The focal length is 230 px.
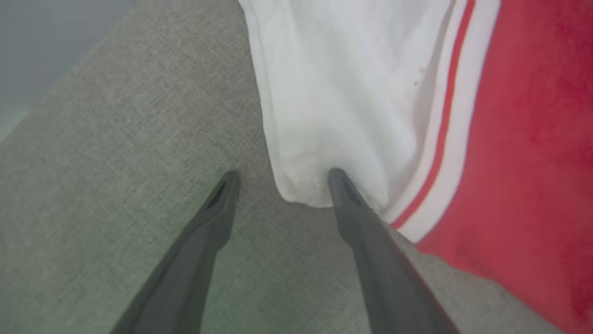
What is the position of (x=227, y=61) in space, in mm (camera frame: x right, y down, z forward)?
(-31, -45, 103)

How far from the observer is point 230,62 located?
0.339 ft

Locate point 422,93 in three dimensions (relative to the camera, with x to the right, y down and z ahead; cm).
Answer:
(6.0, -3.1, 10.5)

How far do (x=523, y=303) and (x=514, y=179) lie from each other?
2.50 inches

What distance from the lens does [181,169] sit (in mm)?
101

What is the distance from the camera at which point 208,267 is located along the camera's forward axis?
0.230 feet

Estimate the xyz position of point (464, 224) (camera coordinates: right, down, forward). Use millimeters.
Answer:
(76, 29, 99)

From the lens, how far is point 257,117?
103 mm

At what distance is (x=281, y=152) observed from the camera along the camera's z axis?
0.100 m

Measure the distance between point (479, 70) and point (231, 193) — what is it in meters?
0.125

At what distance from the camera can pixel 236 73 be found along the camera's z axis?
10.3cm

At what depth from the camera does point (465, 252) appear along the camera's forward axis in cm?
10.0

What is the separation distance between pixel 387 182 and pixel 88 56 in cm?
15.1

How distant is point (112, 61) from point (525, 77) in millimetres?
197

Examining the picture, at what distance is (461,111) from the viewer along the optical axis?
102 mm

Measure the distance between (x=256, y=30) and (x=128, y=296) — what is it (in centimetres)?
13.2

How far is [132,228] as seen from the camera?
9.8 centimetres

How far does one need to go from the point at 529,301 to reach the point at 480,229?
0.049 m
